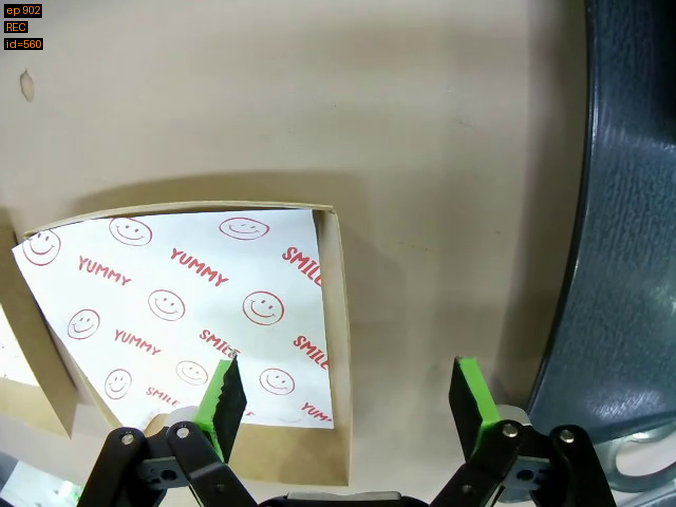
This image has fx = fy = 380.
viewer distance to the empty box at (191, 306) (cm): 16.1
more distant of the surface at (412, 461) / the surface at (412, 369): surface at (412, 461)
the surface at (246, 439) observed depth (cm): 19.4
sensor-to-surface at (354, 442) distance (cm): 19.9
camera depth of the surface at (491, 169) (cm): 12.9
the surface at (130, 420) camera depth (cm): 18.1
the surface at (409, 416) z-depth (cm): 18.6
